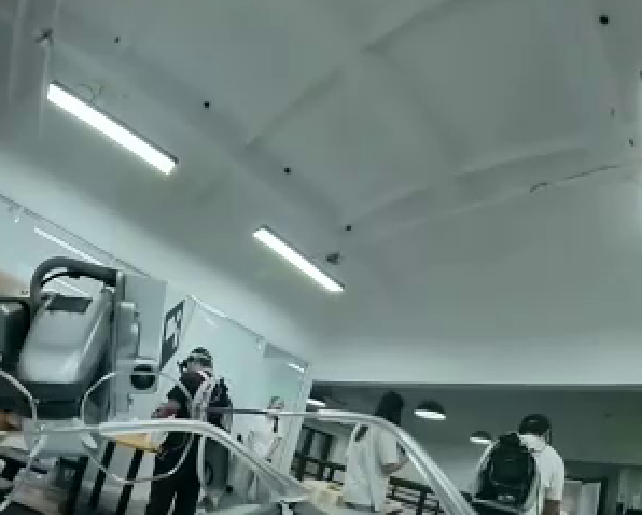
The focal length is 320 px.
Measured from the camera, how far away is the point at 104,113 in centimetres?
239.2

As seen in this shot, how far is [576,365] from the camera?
2561 mm

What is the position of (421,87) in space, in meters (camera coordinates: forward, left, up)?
(2.696, -0.832, 1.438)

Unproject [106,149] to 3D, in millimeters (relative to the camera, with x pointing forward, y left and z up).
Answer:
(3453, 2448, 1397)

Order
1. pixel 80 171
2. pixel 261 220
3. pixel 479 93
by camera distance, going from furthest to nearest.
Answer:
pixel 261 220
pixel 80 171
pixel 479 93

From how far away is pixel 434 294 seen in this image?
4.116m

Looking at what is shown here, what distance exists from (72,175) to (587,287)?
18.413 feet

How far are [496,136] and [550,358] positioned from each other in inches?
82.66

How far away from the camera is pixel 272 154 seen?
140.47 inches

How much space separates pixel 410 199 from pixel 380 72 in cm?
137.9

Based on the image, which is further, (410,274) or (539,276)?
(410,274)

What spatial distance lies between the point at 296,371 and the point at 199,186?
2.971 metres

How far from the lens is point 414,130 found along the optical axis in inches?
118.94

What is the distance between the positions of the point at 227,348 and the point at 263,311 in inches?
30.20

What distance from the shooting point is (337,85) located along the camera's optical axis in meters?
2.851

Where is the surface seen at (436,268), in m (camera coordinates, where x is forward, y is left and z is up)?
(4.289, -1.518, -0.104)

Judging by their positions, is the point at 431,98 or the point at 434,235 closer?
the point at 431,98

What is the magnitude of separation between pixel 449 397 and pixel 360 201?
3.217 metres

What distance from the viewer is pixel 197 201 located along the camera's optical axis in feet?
13.950

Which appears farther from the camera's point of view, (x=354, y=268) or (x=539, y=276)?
(x=354, y=268)

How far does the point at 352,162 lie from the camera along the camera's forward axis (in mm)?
3470

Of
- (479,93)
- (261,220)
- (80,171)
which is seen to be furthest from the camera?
(261,220)

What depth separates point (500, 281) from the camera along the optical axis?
3590mm
